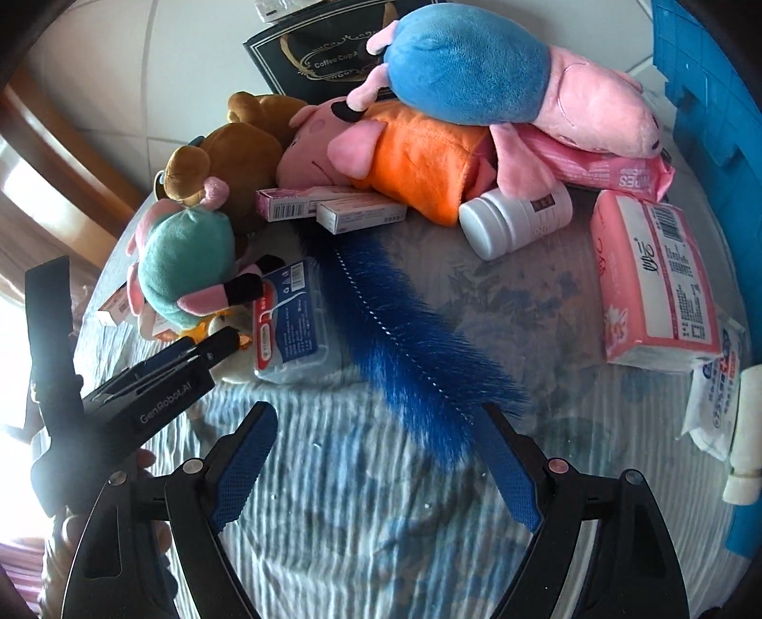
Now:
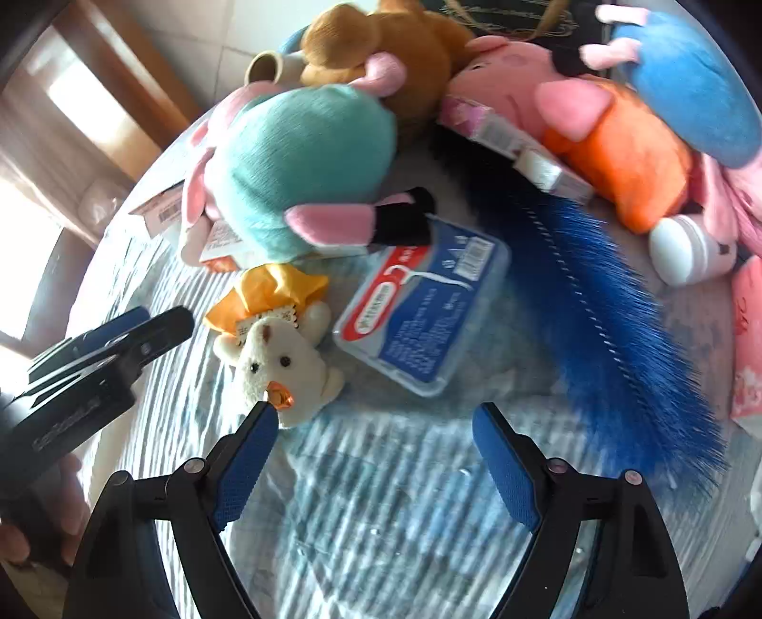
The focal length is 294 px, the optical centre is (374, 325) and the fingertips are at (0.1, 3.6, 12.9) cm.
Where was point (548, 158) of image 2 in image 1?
[336, 205]
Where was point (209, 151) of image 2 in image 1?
[134, 267]
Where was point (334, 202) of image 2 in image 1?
[201, 289]
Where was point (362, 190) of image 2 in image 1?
[216, 276]
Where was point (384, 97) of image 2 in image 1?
[219, 208]
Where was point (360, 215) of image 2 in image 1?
[218, 291]
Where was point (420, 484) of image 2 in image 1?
[292, 458]
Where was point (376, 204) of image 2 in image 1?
[225, 282]
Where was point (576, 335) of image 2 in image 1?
[366, 333]
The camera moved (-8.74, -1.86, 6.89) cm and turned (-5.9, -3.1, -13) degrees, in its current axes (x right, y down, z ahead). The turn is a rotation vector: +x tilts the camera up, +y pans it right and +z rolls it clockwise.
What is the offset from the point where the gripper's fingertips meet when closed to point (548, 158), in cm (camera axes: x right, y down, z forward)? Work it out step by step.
Same point in image 1: (336, 205)
Lens distortion: too large to triangulate
Depth ≈ 11.6 cm
Right of the camera ≈ 9.2 cm
Down from the camera ≈ -8.8 cm
Offset = (right, down, depth) − fingertips = (9.2, -8.8, 11.6) − (0.1, 3.6, 12.9) = (9.1, -12.4, -1.3) cm
Would the fingertips close on that exact spot? no
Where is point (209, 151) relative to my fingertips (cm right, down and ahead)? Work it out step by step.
Same point in image 1: (134, 267)
Lens distortion: large, but it mostly cancels out here
Without the rotation = (134, 267) rotated by (5.9, 3.1, 13) degrees = (174, 187)
Parallax in y = 187 − 151 = 36 px
Pixels from centre = 187 − 325 = -138 px
Depth = (focal length × move down − pixels from centre × move ahead) ÷ parallax = (294 × (-1.86) − (-138) × 6.89) ÷ 36 = (-546.84 − (-950.82)) ÷ 36 = 403.98 ÷ 36 = 11.2 cm
Right of the camera ≈ -8.4 cm
Down from the camera ≈ -8.8 cm
Offset = (right, down, depth) − fingertips = (-8.4, -8.8, 11.2) − (0.1, 3.6, 12.9) = (-8.5, -12.4, -1.7) cm
Would the fingertips close on that exact spot? no
